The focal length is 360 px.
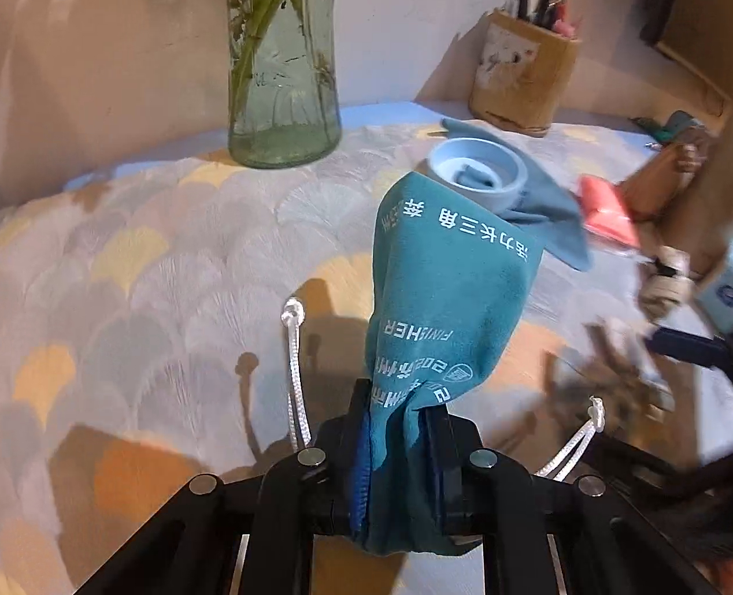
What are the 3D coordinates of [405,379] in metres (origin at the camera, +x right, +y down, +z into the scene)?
(0.011, 0.024, 0.100)

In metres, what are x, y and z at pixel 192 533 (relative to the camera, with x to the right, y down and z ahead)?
(-0.036, 0.047, 0.053)

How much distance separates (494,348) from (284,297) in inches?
4.13

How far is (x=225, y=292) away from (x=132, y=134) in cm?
21.2

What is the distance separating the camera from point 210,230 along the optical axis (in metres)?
0.197

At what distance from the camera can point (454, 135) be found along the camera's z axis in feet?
0.859

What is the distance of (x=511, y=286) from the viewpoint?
0.111 metres

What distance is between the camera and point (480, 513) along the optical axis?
64 mm

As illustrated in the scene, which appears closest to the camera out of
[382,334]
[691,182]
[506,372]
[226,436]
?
[382,334]

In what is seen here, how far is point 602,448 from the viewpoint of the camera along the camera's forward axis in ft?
0.386

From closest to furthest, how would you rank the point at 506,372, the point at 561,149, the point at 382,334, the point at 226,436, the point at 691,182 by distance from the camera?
1. the point at 382,334
2. the point at 226,436
3. the point at 506,372
4. the point at 691,182
5. the point at 561,149

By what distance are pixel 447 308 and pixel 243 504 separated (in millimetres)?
79

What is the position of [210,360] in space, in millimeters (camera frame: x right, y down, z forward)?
(-72, 29, 151)

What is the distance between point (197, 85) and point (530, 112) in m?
0.306

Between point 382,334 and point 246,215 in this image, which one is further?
point 246,215

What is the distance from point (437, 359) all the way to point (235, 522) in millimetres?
73

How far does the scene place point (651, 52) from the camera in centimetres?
32.9

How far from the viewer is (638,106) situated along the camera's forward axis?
434mm

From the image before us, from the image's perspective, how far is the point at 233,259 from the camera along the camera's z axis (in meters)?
0.185

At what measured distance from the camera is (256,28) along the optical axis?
17.5 centimetres

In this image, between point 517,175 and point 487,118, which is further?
point 487,118

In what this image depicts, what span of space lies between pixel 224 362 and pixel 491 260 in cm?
12.1
